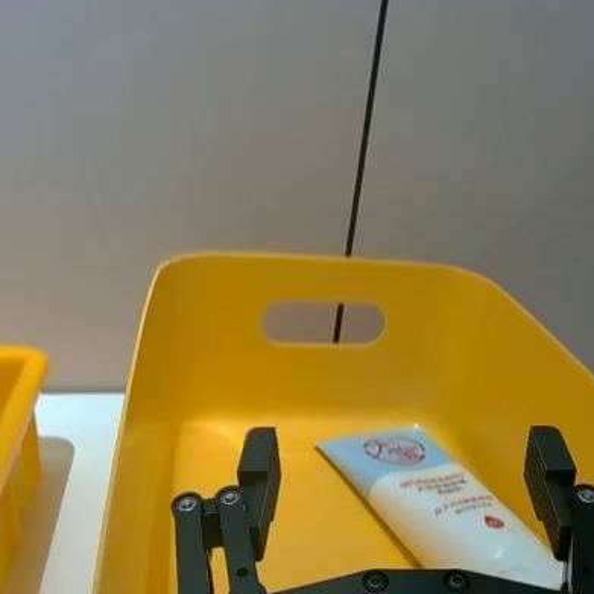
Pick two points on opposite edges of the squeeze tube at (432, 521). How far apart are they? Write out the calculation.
True span ≈ 5.5 cm
Endpoints: (407, 549), (475, 477)
Apparent span = √((475 − 407)² + (549 − 477)²) = 99 px
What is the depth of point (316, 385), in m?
0.398
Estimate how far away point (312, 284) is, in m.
0.366
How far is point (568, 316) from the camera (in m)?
0.473
